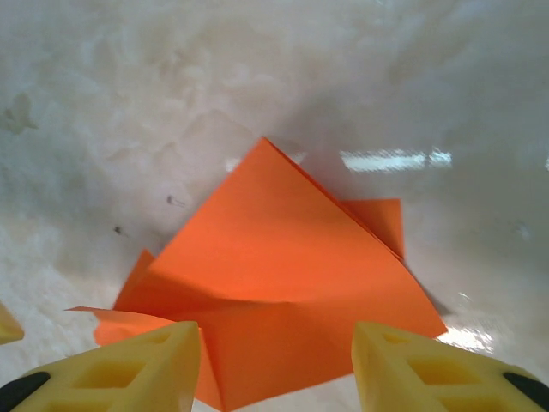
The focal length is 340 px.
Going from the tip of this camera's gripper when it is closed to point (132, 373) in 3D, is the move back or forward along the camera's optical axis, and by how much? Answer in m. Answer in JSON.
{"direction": "back", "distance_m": 0.022}

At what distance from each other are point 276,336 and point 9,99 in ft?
0.852

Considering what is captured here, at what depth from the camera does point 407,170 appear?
120 millimetres

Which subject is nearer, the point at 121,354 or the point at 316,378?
the point at 121,354

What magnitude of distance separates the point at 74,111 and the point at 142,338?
0.618ft

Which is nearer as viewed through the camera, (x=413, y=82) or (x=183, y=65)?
(x=413, y=82)

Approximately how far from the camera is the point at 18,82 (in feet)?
0.780

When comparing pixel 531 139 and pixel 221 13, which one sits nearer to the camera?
pixel 531 139

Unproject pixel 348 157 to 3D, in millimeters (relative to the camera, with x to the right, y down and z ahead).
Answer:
(28, -20, 130)

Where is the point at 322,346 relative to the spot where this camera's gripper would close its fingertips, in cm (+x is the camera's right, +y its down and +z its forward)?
(2.0, 2.5, 5.5)

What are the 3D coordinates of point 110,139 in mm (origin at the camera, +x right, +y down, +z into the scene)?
(-98, -42, 199)

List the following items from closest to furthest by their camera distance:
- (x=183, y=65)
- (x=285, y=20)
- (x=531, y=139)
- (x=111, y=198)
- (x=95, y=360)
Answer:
(x=95, y=360) < (x=531, y=139) < (x=285, y=20) < (x=183, y=65) < (x=111, y=198)

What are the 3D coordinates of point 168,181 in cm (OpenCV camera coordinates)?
(-5.7, -1.5, 18.1)

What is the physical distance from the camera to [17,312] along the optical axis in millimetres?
307

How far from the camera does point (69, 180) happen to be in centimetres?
22.7

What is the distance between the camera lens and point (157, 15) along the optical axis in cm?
16.5

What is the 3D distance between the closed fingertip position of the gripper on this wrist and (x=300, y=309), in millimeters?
56

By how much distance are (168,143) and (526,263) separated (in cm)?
16.1

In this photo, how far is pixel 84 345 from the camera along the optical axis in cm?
25.7

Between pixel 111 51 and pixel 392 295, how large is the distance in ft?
0.625

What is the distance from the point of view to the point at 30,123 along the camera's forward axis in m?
0.239

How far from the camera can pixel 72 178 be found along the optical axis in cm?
22.6

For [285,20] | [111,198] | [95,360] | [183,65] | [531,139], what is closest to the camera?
[95,360]

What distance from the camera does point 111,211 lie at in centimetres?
21.0

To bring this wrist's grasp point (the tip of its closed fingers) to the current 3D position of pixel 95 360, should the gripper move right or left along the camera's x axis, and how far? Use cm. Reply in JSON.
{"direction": "left", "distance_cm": 3.8}

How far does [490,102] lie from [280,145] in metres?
0.076
